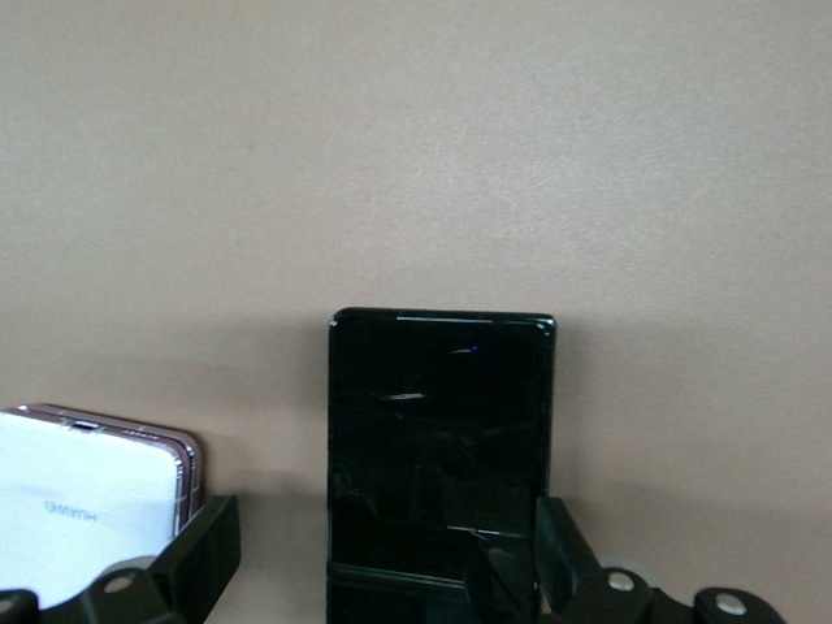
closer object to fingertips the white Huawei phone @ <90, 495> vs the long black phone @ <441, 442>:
the long black phone
